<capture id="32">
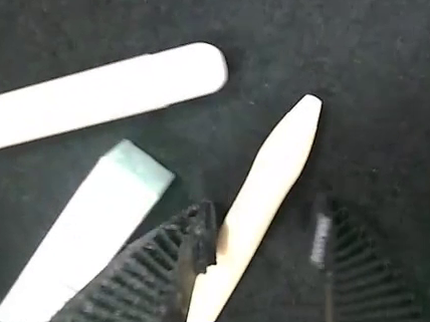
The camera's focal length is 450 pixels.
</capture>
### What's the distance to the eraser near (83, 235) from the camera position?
12.9 cm.

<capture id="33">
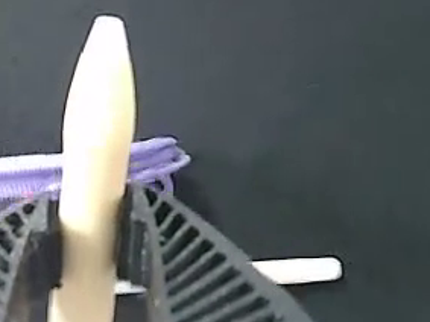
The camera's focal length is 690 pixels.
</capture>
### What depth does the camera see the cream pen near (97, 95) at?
11.6 cm.

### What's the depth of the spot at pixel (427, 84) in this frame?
41.7 cm.

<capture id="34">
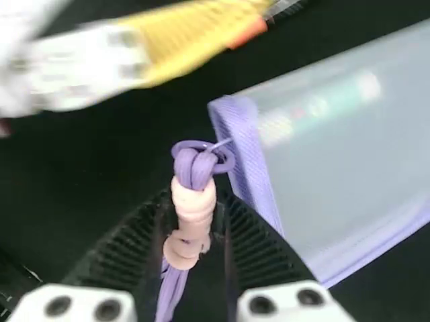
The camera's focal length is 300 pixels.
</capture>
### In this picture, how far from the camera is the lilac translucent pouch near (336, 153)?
22.5 cm.

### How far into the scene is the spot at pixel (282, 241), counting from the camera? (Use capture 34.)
10.0 cm.

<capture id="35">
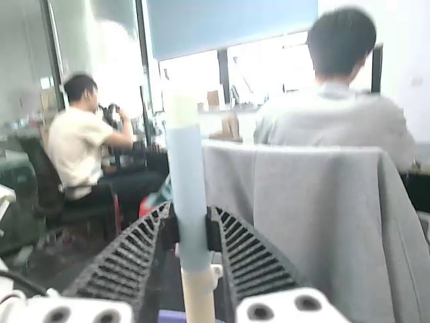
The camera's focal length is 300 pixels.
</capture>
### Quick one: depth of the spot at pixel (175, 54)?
325.4 cm.

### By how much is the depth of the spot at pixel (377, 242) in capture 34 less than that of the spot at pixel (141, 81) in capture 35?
327.9 cm.

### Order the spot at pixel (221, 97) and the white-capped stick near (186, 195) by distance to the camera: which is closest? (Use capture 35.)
The white-capped stick near (186, 195).

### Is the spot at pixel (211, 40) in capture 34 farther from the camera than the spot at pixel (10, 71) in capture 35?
No.

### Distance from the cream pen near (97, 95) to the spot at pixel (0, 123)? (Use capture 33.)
37.8 cm.

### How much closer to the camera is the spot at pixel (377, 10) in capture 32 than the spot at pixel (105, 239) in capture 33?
2.9 cm.

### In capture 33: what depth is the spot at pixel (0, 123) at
47.0 cm.

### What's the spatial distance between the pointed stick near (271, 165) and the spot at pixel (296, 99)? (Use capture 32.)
1.8 cm.

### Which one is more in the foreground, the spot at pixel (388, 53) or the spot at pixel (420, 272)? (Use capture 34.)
The spot at pixel (388, 53).

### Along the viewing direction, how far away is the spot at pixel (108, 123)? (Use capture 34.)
21.6 cm.

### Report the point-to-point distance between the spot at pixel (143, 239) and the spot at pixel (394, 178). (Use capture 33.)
29.4 cm.

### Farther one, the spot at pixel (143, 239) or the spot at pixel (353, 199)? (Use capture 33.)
The spot at pixel (353, 199).

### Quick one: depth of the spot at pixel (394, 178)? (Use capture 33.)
39.5 cm.

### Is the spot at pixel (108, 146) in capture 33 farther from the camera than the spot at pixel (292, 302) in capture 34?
Yes.

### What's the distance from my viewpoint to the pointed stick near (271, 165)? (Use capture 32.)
11.9 cm.

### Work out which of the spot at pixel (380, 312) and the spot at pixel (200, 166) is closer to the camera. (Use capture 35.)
The spot at pixel (200, 166).

